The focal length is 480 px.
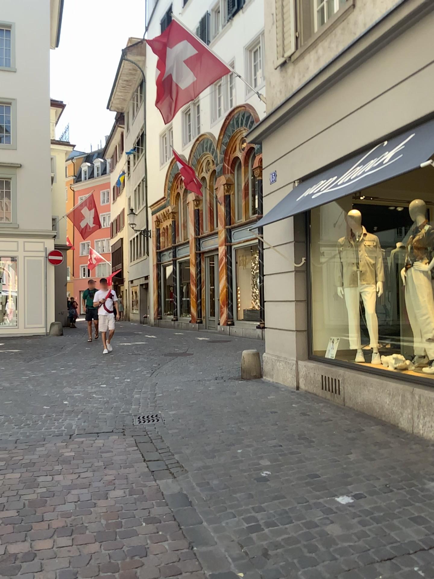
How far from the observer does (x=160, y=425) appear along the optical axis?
4.87 m

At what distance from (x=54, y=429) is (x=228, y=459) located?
1.89 m

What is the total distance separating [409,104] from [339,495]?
3.52 meters

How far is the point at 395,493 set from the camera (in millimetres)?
3139

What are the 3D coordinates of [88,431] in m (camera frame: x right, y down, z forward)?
(-1.25, 1.39, 4.64)

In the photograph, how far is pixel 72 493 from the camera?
3.25 m

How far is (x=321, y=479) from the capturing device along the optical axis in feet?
11.2

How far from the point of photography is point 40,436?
4.54m

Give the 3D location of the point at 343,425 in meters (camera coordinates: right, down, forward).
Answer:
(1.22, 1.34, 4.68)

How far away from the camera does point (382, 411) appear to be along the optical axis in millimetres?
4797

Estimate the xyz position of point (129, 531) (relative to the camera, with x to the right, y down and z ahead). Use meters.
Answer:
(-0.51, 1.39, 2.75)

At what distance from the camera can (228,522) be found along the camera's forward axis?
2869 mm

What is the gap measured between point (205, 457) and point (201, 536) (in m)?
1.25

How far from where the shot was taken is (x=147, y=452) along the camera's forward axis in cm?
409

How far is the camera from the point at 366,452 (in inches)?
154
